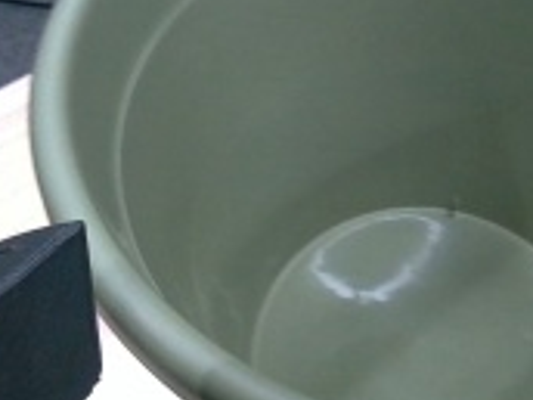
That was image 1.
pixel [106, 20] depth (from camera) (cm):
18.4
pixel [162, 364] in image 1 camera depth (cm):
11.0
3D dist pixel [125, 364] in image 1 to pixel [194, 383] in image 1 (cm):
22.3
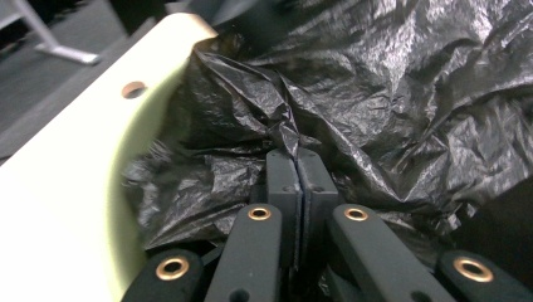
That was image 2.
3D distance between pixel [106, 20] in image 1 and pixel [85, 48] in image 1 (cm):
1.3
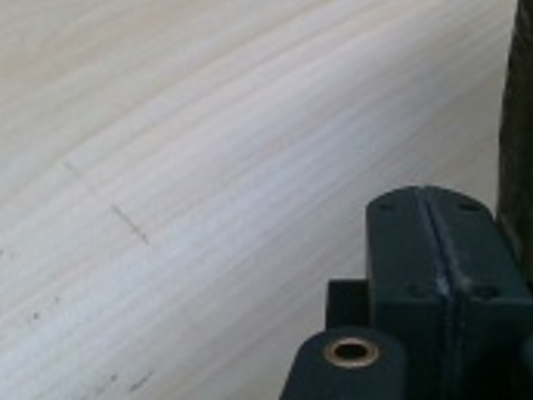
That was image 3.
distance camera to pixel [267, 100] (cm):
27.7
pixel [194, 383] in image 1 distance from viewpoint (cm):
11.8
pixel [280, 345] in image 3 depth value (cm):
21.9
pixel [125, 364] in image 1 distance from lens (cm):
33.0
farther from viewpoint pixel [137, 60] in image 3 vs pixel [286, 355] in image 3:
pixel [137, 60] in image 3
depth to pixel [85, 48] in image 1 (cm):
17.5
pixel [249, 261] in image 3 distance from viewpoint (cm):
23.5
